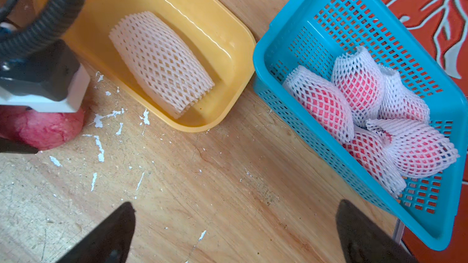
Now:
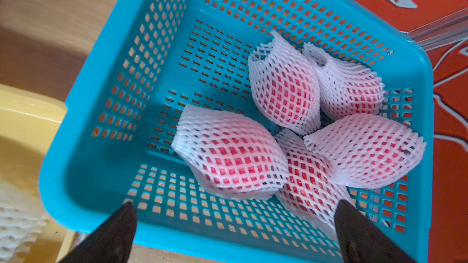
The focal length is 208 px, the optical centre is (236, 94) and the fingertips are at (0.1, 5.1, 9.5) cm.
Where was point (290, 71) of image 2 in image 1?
[366, 71]
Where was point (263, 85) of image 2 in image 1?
[342, 75]
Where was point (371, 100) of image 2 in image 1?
[419, 117]
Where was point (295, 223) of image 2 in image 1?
[354, 164]
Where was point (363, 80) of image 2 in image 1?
[415, 100]
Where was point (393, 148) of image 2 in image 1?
[434, 141]
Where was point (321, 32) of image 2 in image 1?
[388, 61]
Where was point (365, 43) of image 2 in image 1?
[419, 78]
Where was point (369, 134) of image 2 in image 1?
[417, 127]
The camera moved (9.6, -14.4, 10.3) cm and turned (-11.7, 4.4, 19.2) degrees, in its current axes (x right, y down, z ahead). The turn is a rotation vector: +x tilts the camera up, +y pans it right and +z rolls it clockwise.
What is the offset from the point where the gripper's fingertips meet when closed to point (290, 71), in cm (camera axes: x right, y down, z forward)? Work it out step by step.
Match in image 1: (366, 71)
Lens distortion: small
Corrected for the turn = (366, 71) rotated by (11.7, -4.4, -19.2) degrees = (331, -12)
Shift in y = -12 − 71 = -83 px
Pixels from centre = -12 − 94 = -106 px
Depth = (focal length × move down − pixels from centre × move ahead) / shift = (208 × (-14.4) − (-106) × 10.3) / (-83) = (-2995.2 − (-1091.8)) / (-83) = -1903.4 / (-83) = 22.9 cm
Right of the camera ≈ 6.0 cm
Down from the camera ≈ -2.3 cm
From the fingertips = (right, down, depth) − fingertips = (6.0, -2.3, 22.9) − (0.1, 5.1, 9.5) = (5.9, -7.4, 13.4) cm
Between the fingers? no
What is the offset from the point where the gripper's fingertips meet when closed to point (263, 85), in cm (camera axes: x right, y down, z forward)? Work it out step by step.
Match in image 1: (342, 75)
Lens distortion: small
Corrected for the turn = (342, 75) rotated by (11.7, -4.4, -19.2) degrees = (309, 0)
Shift in y = 0 − 85 = -85 px
Pixels from centre = 0 − 94 = -94 px
Depth = (focal length × move down − pixels from centre × move ahead) / shift = (208 × (-14.4) − (-94) × 10.3) / (-85) = (-2995.2 − (-968.2)) / (-85) = -2027 / (-85) = 23.8 cm
Right of the camera = (x − centre x) × depth / focal length = (263 − 236) × 23.8 / 208 = 3.1 cm
Down from the camera = (y − centre y) × depth / focal length = (85 − 94) × 23.8 / 208 = -1.0 cm
From the fingertips = (right, down, depth) − fingertips = (3.1, -1.0, 23.8) − (0.1, 5.1, 9.5) = (3.0, -6.1, 14.3) cm
Between the fingers? no
